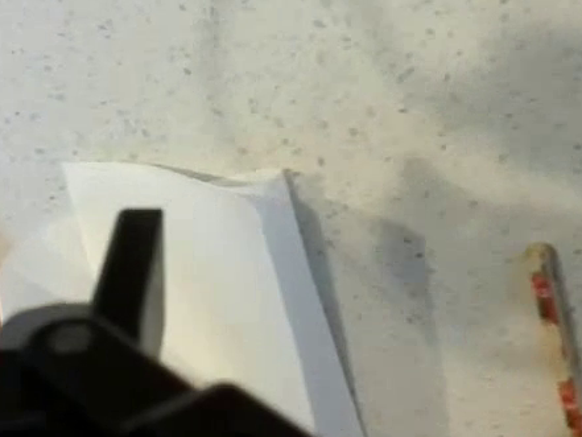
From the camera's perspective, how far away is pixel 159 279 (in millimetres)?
143

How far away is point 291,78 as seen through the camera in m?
0.37

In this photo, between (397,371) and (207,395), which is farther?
(397,371)

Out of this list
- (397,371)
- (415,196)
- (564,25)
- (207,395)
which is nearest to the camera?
(207,395)

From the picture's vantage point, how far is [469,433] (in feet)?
1.30

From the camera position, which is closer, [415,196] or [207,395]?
[207,395]

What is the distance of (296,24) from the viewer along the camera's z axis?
1.177 ft

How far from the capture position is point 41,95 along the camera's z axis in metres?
0.43

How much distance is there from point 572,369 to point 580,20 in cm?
12.7

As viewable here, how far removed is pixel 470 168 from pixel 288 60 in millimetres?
79

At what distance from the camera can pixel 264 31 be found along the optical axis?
1.199 ft

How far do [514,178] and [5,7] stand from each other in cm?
23.1

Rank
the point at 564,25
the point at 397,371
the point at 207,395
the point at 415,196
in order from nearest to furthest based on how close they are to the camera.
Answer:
the point at 207,395 → the point at 564,25 → the point at 415,196 → the point at 397,371

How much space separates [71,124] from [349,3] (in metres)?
0.15

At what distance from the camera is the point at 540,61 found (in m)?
0.32

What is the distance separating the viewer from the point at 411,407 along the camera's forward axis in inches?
15.97

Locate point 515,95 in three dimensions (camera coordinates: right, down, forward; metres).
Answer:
(0.076, -0.042, 0.333)

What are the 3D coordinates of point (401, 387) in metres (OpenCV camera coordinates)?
(0.045, 0.068, 0.404)

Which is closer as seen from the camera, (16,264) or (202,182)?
(202,182)

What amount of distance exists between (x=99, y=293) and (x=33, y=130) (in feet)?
1.07

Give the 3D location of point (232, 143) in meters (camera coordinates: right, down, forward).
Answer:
(-0.024, -0.031, 0.394)

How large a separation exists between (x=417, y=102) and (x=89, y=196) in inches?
6.34

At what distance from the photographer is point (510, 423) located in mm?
387
